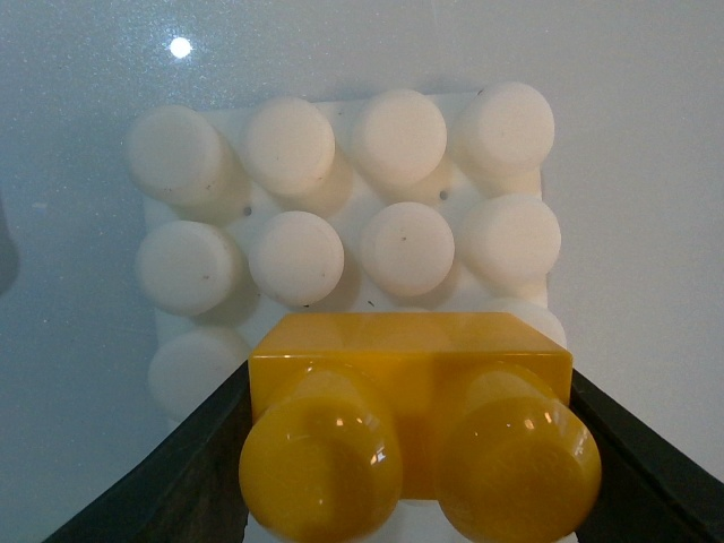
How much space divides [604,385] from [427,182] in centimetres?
9.7

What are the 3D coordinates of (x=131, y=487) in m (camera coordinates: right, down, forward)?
(-0.032, 0.029, 0.063)

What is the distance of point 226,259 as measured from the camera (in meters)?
0.124

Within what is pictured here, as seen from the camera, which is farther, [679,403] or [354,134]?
[679,403]

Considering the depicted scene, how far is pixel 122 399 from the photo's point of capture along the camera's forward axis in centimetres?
14.8

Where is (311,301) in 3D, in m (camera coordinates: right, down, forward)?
(-0.014, 0.006, 0.125)

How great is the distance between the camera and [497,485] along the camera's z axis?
6.4 cm

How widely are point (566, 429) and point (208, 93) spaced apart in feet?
0.457

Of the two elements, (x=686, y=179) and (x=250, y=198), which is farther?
(x=686, y=179)

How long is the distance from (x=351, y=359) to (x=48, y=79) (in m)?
0.140

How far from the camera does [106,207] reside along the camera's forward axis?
0.145 metres

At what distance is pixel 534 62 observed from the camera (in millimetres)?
151

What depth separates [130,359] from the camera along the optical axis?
0.484 ft

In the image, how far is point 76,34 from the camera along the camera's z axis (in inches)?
5.60

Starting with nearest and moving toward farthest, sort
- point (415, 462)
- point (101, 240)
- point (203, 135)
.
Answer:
point (415, 462) → point (203, 135) → point (101, 240)

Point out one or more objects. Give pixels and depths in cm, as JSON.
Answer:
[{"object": "yellow block", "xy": [407, 367], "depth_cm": 7.8}]

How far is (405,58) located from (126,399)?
0.146 meters

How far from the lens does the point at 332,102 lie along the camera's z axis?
138 mm
